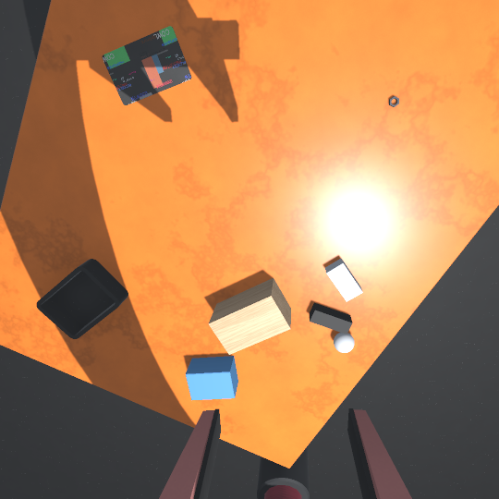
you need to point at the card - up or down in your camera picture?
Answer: Up
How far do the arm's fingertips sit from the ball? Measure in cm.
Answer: 34.0 centimeters
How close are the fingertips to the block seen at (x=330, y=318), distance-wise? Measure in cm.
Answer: 32.7 centimeters
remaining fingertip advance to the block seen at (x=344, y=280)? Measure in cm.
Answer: 29.6 centimeters
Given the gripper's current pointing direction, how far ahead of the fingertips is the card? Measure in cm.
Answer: 31.0 centimeters
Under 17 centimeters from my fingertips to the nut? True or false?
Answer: False
